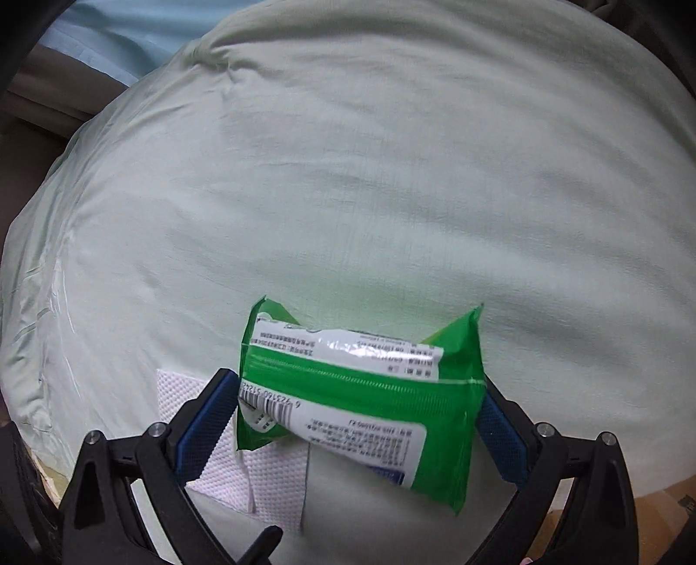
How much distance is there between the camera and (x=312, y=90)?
13.6 cm

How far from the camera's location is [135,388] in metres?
0.15

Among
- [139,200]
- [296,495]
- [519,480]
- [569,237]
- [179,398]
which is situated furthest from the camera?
[139,200]

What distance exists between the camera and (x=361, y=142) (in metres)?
0.12

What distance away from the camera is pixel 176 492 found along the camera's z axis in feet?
0.13

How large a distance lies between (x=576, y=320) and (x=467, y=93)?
0.435 feet

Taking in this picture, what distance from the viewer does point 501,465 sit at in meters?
0.07

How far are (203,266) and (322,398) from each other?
11.1 cm

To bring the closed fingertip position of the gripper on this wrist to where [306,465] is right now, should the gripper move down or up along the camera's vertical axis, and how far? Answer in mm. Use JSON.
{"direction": "down", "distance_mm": 47}

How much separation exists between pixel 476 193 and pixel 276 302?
10.6 centimetres

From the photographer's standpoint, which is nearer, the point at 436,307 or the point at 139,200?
the point at 436,307

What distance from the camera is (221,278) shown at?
13.5cm

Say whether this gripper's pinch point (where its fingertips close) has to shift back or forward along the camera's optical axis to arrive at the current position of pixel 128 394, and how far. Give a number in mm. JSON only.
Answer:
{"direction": "forward", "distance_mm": 26}

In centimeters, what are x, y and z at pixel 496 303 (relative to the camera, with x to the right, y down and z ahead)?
(6.1, 0.3, 9.8)

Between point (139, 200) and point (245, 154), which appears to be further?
point (139, 200)

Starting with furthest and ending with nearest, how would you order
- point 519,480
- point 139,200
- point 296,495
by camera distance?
1. point 139,200
2. point 296,495
3. point 519,480

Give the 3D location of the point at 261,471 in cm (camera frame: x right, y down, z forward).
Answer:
(-4.7, 9.6, 11.7)

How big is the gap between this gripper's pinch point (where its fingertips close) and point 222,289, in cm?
8.0

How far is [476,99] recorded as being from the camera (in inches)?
4.20

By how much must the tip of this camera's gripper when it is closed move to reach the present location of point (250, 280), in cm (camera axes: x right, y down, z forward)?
(-5.1, -4.4, 0.0)

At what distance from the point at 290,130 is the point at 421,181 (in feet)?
0.28

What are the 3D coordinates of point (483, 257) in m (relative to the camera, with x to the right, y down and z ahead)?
(0.056, -0.016, 0.101)

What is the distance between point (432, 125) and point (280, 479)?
0.20 metres

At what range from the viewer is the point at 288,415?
0.257 ft

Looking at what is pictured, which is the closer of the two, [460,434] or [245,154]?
[460,434]

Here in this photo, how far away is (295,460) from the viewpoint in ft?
0.37

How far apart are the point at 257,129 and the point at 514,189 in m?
0.16
